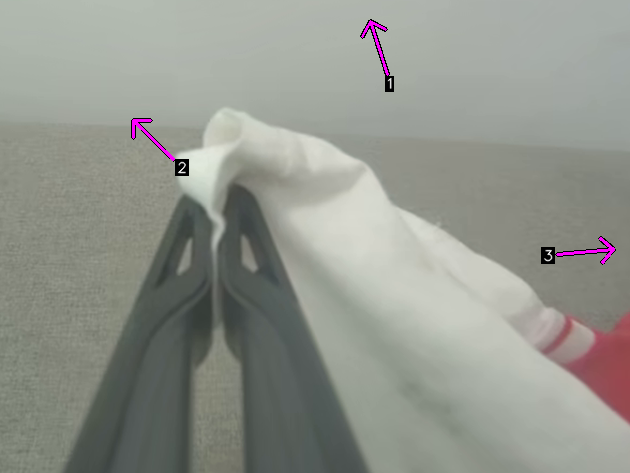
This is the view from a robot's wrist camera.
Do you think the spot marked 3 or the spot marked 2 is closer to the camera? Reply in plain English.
The spot marked 3 is in front.
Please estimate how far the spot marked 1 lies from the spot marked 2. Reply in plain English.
Close to 30.8 cm.
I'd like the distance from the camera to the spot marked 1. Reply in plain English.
Approximately 59.6 cm.
